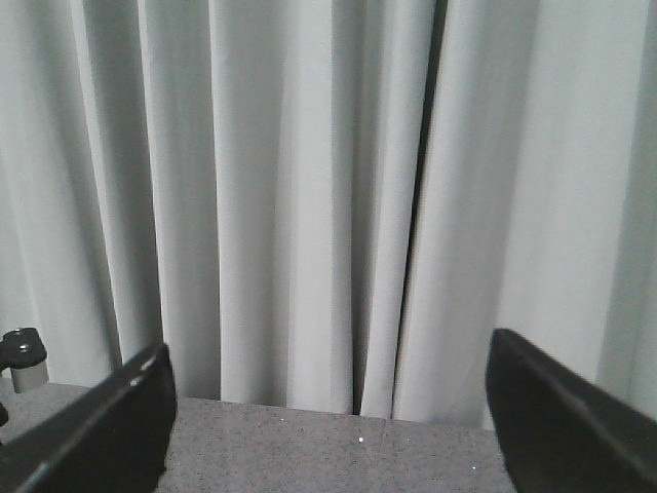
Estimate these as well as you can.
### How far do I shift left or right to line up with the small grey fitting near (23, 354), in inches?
left 9.1

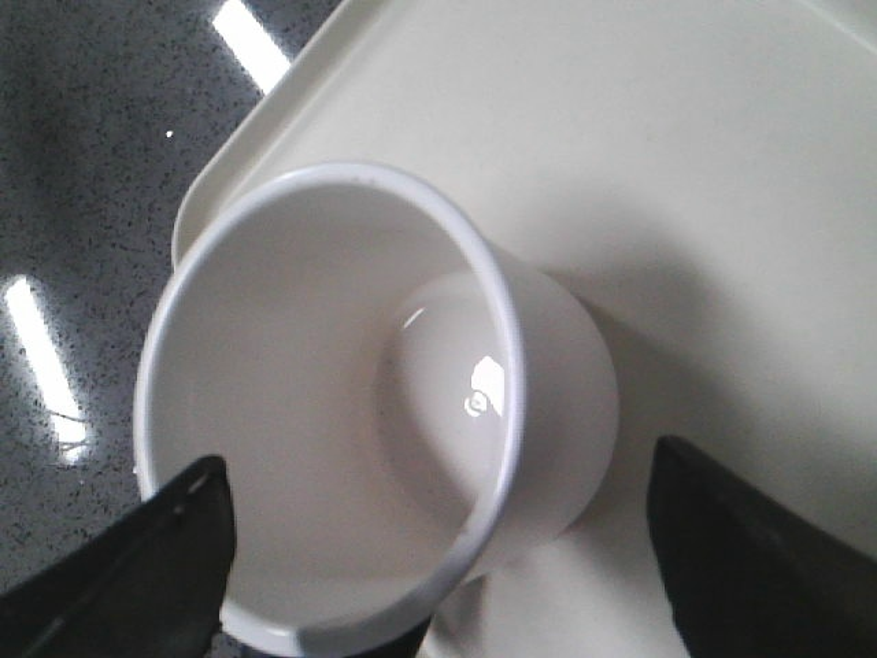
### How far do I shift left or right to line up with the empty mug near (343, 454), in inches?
left 1.2

